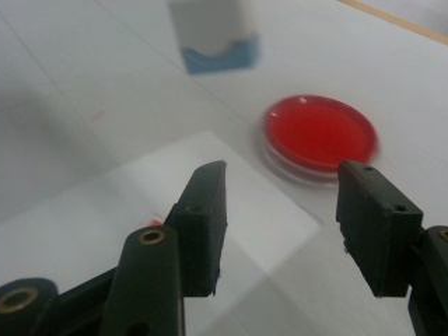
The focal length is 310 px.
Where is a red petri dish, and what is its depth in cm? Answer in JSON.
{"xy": [321, 133], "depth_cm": 20.0}
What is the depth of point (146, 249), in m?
0.06
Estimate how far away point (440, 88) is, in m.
0.29
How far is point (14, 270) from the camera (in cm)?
13.2
